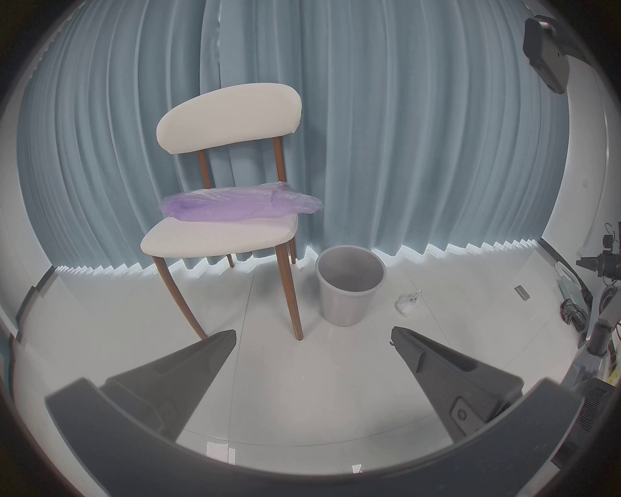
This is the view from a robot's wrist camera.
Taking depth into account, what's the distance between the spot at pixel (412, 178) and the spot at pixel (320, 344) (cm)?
76.5
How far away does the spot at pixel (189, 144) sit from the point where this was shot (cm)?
42.6
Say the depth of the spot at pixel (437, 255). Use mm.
906
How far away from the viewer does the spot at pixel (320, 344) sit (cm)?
54.5
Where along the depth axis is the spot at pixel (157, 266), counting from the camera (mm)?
333
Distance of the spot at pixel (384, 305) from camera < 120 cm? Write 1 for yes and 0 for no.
1
